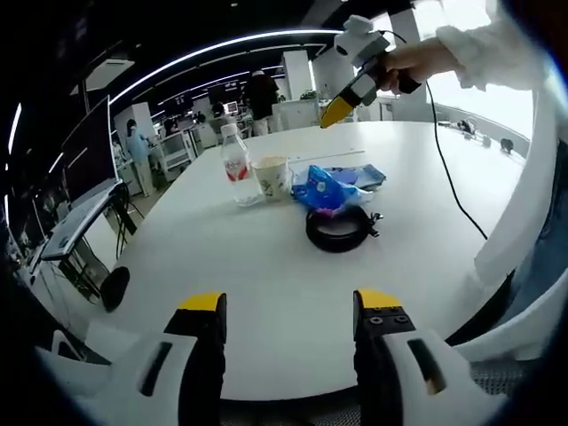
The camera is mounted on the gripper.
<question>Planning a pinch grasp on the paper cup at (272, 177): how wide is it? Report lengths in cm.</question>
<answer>Maybe 6.8cm.</answer>
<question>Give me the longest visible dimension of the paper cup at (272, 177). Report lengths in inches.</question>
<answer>My estimate is 3.8in.</answer>
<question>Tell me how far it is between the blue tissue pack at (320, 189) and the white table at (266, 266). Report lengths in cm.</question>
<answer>Straight line: 17.5cm.</answer>
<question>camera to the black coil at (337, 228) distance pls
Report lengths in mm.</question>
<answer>Estimated at 292mm.</answer>
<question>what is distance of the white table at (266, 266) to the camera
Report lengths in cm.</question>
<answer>Approximately 25.7cm.</answer>
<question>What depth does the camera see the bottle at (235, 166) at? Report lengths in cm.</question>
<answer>34.9cm, roughly.</answer>
